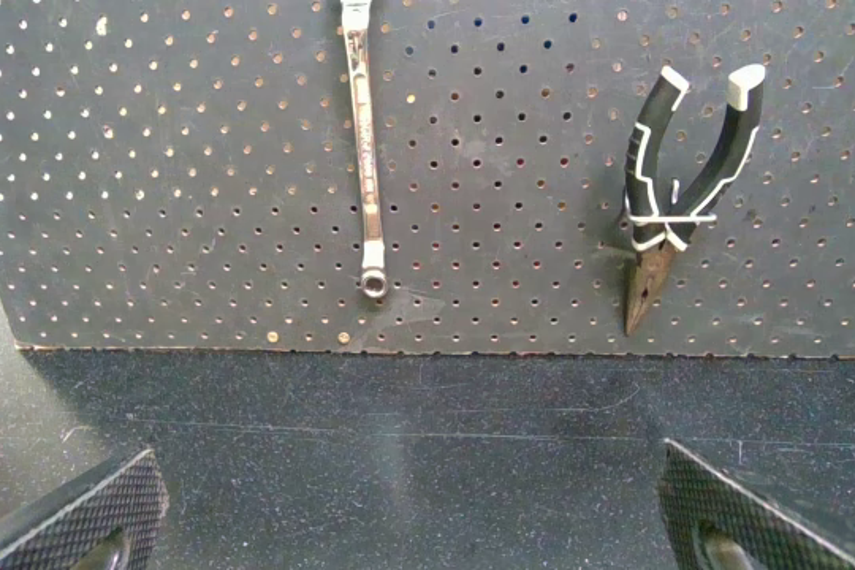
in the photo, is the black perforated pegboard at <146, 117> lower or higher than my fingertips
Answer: higher
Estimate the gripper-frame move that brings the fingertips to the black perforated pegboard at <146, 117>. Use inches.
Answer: left: 6.9 inches, up: 1.0 inches, forward: 10.0 inches
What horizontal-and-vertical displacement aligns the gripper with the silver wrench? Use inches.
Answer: left: 1.6 inches, up: 2.7 inches
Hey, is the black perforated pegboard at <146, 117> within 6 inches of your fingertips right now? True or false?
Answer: false
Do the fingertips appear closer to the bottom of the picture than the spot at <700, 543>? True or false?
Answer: false
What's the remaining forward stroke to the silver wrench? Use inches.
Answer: 9.4 inches
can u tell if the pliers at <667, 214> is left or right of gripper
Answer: right
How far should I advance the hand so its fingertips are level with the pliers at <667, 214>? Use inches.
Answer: 8.6 inches
